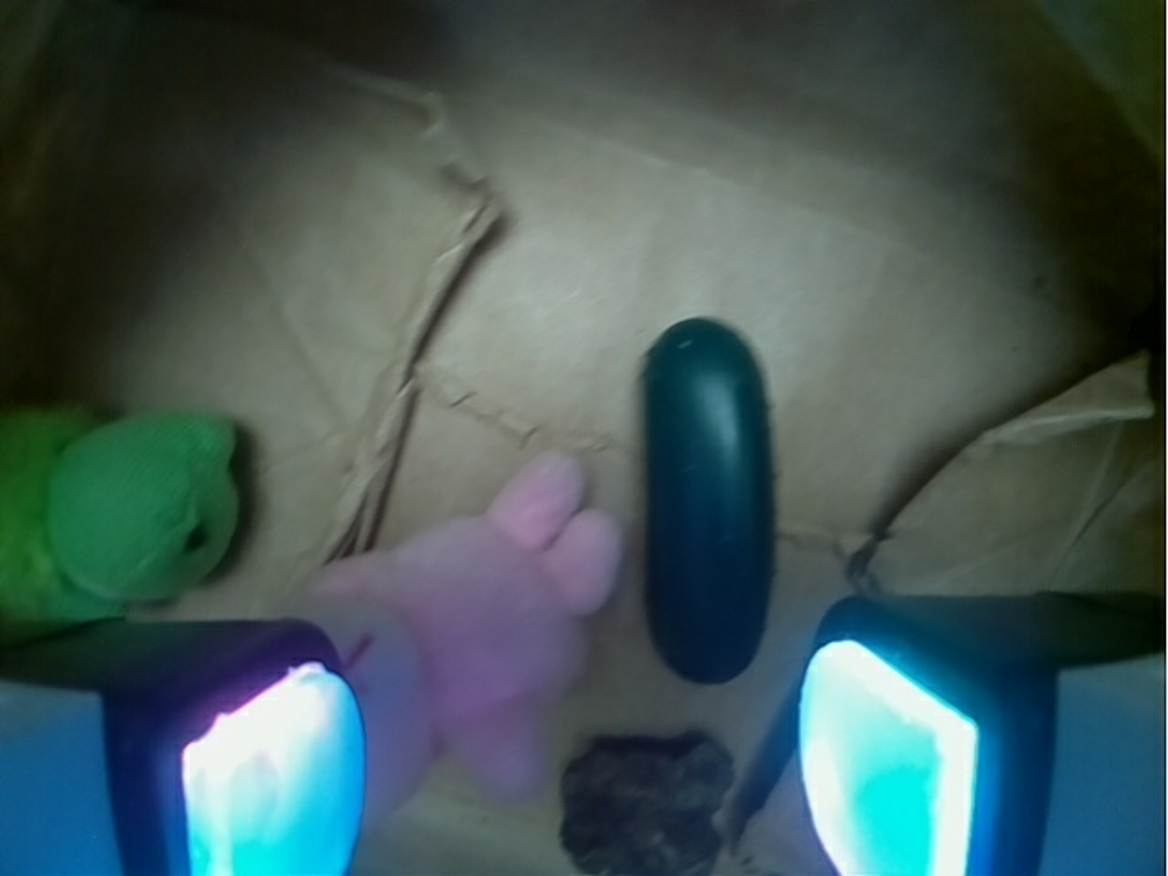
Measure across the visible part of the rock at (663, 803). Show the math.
Physical span ≈ 3.5 cm
Edge pixels: (563, 803), (721, 803)
Span in pixels = 721 - 563 = 158 px
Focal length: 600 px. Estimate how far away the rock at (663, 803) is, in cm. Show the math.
Depth = focal length × physical span / span in pixels = 600 × 3.5 / 158 = 13.3 cm
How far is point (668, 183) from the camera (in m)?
0.126
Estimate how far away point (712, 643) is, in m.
0.118
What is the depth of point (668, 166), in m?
0.126
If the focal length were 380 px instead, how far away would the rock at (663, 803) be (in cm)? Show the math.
Depth = focal length × physical span / span in pixels = 380 × 3.5 / 158 = 8.4 cm
